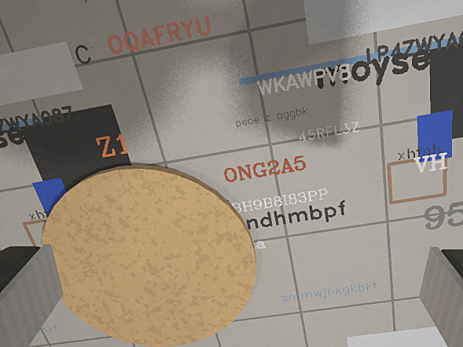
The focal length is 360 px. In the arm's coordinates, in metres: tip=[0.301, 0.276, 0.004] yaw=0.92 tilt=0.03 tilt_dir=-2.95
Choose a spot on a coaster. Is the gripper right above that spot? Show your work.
Coaster: at (151, 255)
Going straight down, the gripper lands at: (249, 168)
Offset right in the image ≈ -0.043 m
Offset up in the image ≈ -0.041 m
Image right, in the arm's axes = (cos(yaw), sin(yaw)) = (cos(0.92), sin(0.92)) = (0.606, 0.796)
Image up, in the arm's axes = (-sin(yaw), cos(yaw)) = (-0.796, 0.606)
Move = offset right × image right + offset up × image up = -0.043 × (0.606, 0.796) + (-0.041) × (-0.796, 0.606) = (0.007, -0.059) m
Target = tip + move = (0.301, 0.276) + (0.007, -0.059) = (0.308, 0.217) m
Distance to move = √(0.007² + (-0.059)²) = 0.059 m
Lined up (within 0.02 m)? 0.059 ≥ 0.02, so no
